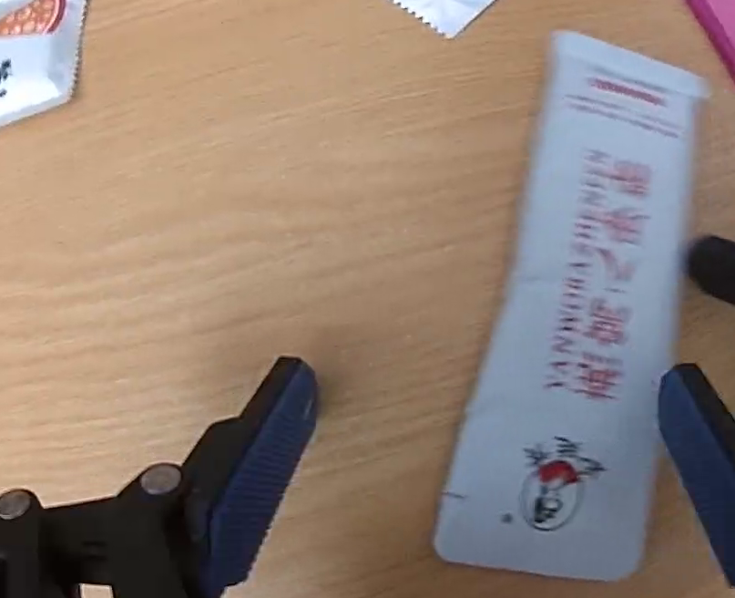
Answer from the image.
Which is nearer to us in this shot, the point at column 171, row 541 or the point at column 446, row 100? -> The point at column 171, row 541.
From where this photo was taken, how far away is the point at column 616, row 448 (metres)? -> Looks like 0.123m.
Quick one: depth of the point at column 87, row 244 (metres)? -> 0.137m.
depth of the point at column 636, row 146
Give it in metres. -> 0.140m from the camera.
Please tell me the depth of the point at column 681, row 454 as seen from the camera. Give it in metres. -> It's roughly 0.088m from the lens.
